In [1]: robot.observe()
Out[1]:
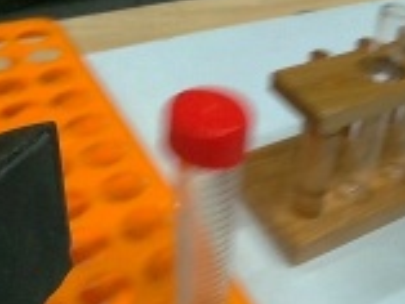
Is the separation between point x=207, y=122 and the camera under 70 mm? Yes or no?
No.
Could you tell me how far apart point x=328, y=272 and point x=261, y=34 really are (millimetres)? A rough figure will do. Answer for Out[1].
Roughly 228 mm.
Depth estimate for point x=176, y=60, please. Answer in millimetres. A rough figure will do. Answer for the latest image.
Roughly 395 mm.
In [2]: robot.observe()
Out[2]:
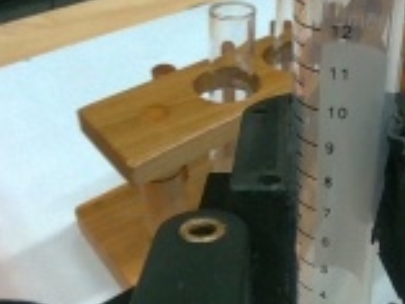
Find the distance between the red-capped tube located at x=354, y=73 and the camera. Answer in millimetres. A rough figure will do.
Roughly 71 mm.
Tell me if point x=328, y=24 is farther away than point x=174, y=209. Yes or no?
No.
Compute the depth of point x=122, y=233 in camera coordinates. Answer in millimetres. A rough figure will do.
Roughly 237 mm.
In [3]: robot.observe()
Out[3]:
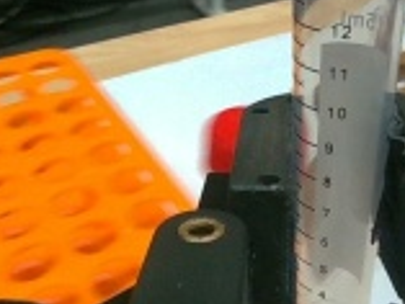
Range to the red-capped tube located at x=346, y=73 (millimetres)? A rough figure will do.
Roughly 71 mm.
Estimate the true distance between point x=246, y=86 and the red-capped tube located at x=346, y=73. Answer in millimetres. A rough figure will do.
Roughly 318 mm.
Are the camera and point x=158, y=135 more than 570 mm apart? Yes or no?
No.
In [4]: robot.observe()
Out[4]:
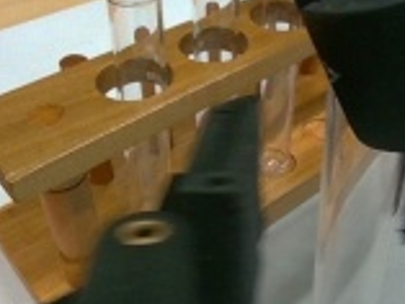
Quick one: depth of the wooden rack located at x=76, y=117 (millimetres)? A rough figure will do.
Roughly 158 mm.
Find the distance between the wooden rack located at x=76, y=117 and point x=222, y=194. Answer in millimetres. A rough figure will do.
Roughly 90 mm.
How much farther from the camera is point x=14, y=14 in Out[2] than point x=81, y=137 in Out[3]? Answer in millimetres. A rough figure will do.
1507 mm.
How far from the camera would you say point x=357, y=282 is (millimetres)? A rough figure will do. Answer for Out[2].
Roughly 94 mm.
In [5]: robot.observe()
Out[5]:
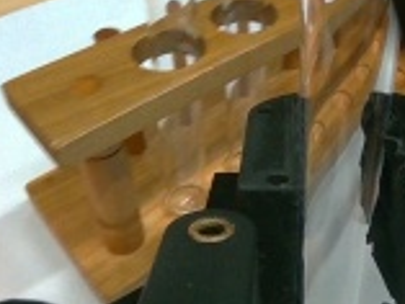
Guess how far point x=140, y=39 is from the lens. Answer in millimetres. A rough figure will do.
Roughly 177 mm.
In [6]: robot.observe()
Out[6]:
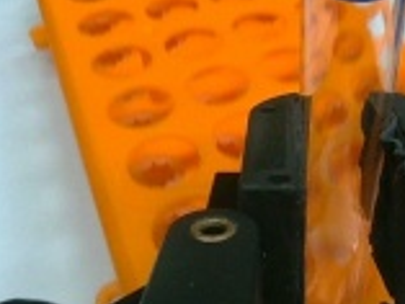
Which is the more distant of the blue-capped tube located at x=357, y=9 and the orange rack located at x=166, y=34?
The orange rack.
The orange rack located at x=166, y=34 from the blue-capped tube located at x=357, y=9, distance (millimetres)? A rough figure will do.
Roughly 126 mm.
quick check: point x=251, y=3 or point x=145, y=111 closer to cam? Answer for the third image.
Point x=145, y=111.
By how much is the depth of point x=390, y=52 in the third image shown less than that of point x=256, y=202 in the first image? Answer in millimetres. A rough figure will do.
201 mm.
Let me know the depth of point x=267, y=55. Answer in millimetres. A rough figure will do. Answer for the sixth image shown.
Roughly 171 mm.
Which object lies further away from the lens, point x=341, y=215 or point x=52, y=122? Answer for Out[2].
Point x=52, y=122.
